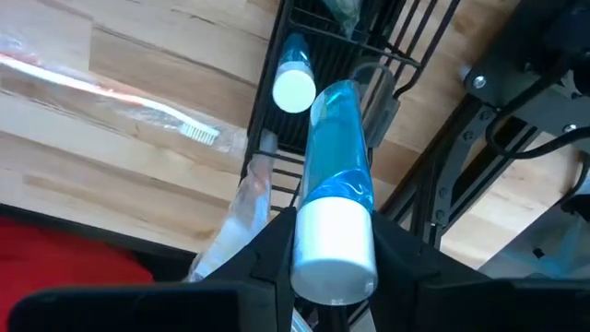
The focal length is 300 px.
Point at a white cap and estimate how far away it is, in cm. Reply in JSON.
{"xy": [335, 268], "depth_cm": 7.3}
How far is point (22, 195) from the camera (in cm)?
30.5
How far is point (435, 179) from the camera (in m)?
0.265
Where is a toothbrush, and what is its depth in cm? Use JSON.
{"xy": [195, 130], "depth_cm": 27.0}
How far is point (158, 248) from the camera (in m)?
0.352
